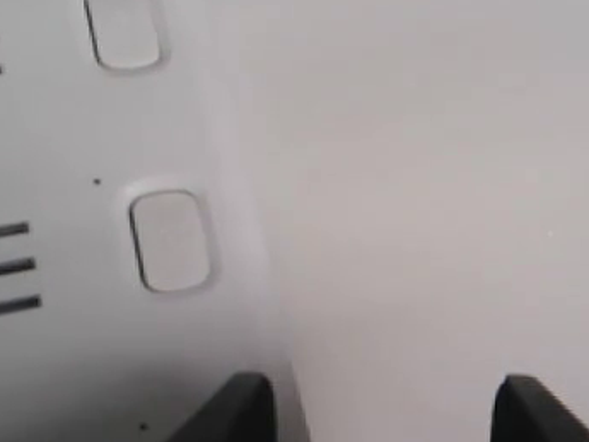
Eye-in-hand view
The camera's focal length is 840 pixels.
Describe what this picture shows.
A close view of a pale panel with two rounded rectangular buttons and some dark slots on the left, a plain pale area on the right, and two black gripper tips at the bottom.
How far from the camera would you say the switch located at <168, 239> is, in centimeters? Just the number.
14.8
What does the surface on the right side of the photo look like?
It is a plain, smooth, pale surface.
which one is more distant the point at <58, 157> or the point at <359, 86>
point at <359, 86>
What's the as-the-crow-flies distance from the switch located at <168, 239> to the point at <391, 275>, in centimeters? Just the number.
5.5
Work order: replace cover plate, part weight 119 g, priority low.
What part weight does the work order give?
The work order gives a part weight of 119 g.
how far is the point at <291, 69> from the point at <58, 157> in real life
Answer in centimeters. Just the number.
6.4
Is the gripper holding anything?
No, nothing visible.
